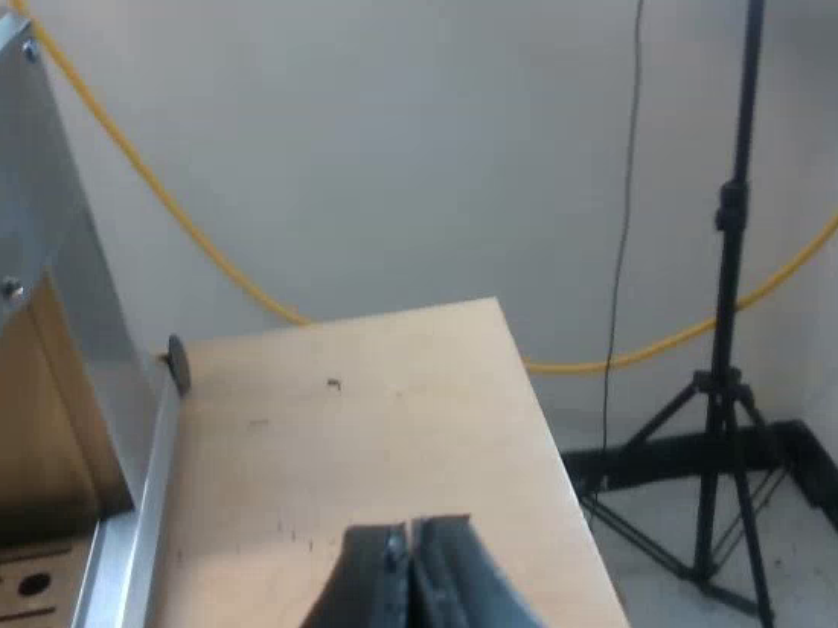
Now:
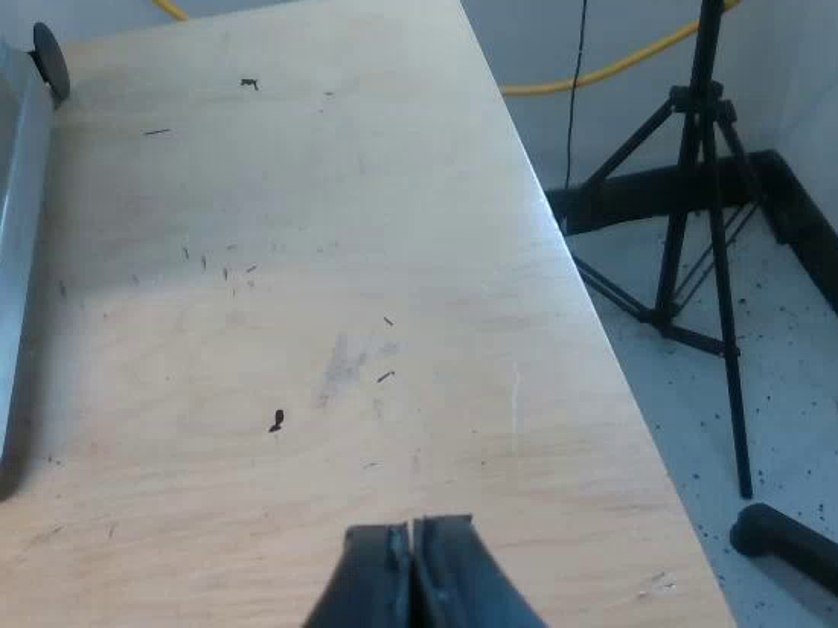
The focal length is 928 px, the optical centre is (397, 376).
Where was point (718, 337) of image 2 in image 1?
[752, 598]
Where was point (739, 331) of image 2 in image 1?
[774, 593]
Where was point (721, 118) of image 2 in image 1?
[742, 397]
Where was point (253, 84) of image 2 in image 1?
[337, 385]
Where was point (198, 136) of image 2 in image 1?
[292, 427]
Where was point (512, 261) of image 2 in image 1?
[546, 545]
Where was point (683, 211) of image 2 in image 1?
[713, 474]
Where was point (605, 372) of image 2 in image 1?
out of view
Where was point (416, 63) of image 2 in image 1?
[469, 371]
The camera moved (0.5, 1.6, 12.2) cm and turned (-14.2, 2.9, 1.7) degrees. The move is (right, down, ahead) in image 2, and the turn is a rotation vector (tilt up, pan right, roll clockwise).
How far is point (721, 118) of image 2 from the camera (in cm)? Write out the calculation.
In image 1: (742, 397)
Lens distortion: small
With the camera's turn undone = (742, 397) rotated by (14.2, -2.9, -1.7) degrees = (695, 155)
Shift in y = 155 - 118 = 37 px
Pixels from centre = 155 - 376 = -221 px
Depth = (focal length * move down - pixels from centre * move ahead) / shift = (928 * 1.6 - (-221) * 12.2) / 37 = (1484.8 - (-2696.2)) / 37 = 4181 / 37 = 113.0 cm
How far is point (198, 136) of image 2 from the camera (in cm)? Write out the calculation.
In image 1: (292, 427)
Lens distortion: small
With the camera's turn undone = (292, 427) rotated by (14.2, -2.9, -1.7) degrees = (240, 198)
Shift in y = 198 - 136 = 62 px
Pixels from centre = 198 - 376 = -178 px
Depth = (focal length * move down - pixels from centre * move ahead) / shift = (928 * 1.6 - (-178) * 12.2) / 62 = (1484.8 - (-2171.6)) / 62 = 3656.4 / 62 = 59.0 cm
